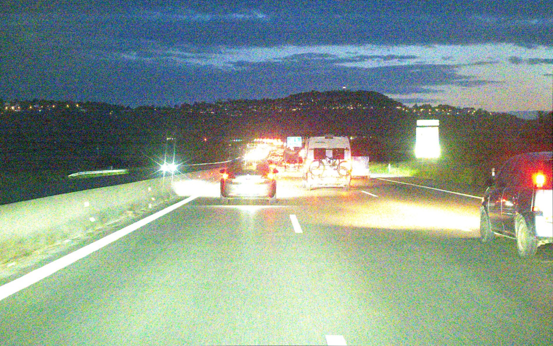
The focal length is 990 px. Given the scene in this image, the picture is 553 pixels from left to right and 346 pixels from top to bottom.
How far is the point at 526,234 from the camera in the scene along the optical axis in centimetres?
1522

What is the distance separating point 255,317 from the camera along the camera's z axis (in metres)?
9.52

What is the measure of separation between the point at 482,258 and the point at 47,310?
7650 mm

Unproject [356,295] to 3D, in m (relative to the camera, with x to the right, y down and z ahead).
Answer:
(0.92, 1.41, 11.10)

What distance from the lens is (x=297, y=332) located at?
341 inches

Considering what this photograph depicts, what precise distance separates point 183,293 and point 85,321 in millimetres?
2065

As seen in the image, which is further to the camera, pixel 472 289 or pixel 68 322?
pixel 472 289

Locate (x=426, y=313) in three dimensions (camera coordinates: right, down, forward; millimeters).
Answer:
(1507, 1424, 9820)

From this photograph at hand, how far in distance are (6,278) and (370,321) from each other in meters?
5.25

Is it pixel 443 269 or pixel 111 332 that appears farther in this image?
pixel 443 269

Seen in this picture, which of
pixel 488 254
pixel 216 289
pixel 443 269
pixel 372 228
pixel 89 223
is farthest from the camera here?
pixel 372 228

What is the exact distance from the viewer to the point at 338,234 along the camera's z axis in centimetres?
1984

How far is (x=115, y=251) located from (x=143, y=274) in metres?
3.28

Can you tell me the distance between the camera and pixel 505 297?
11.0 metres

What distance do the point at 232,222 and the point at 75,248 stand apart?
22.8 ft

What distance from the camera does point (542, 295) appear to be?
36.4ft

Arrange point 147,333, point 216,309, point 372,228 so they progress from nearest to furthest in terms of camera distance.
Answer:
point 147,333, point 216,309, point 372,228

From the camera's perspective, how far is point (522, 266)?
46.2 ft

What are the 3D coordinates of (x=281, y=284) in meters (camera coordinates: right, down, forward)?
(0.09, 1.39, 12.03)

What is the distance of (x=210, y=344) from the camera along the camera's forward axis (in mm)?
8148

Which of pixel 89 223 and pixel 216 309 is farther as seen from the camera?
pixel 89 223

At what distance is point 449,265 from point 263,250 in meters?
3.47

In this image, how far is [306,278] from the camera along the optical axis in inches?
497
